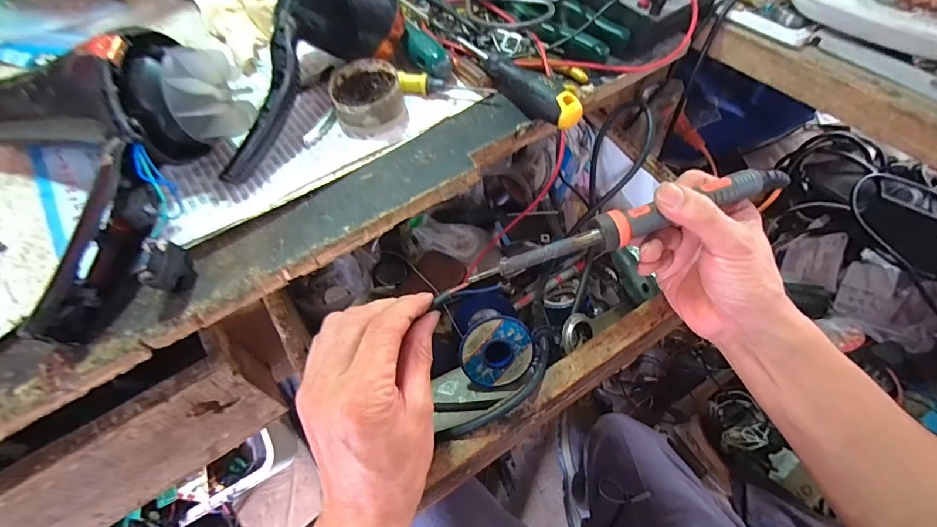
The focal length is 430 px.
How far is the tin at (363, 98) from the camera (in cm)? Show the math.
Edge pixels: (356, 60), (379, 134)
Actual size ≈ 6.3 cm
Size in the image = sqrt((379 - 356)^2 + (134 - 60)^2) = 77 px
Distance from the camera = focal length * actual size / size in the image = 430 * 6.3 / 77 = 35.2 cm
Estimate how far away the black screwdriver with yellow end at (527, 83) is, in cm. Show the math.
Edge pixels: (457, 40), (581, 103)
Actual size ≈ 11.5 cm
Size in the image = sqrt((581 - 457)^2 + (103 - 40)^2) = 139 px
Distance from the camera = focal length * actual size / size in the image = 430 * 11.5 / 139 = 35.6 cm
